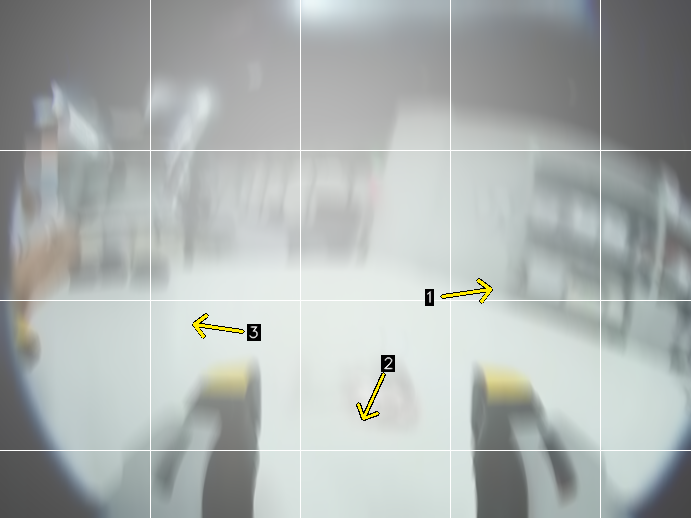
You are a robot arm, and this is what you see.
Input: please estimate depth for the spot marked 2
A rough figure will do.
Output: 0.2 m
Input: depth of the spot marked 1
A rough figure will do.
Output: 2.2 m
